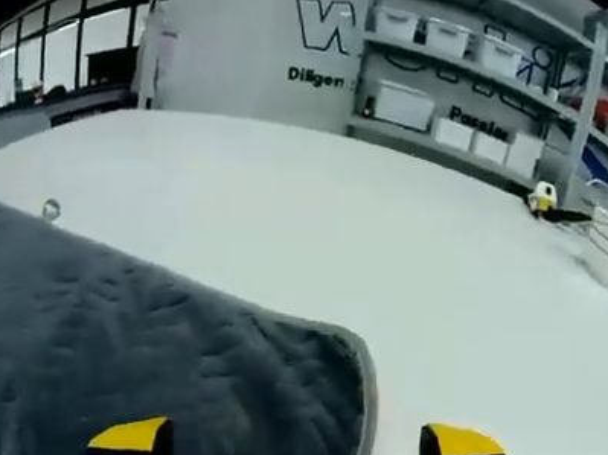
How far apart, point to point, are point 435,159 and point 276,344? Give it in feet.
7.9
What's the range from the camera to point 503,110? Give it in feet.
6.8
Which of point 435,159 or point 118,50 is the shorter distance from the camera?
point 435,159
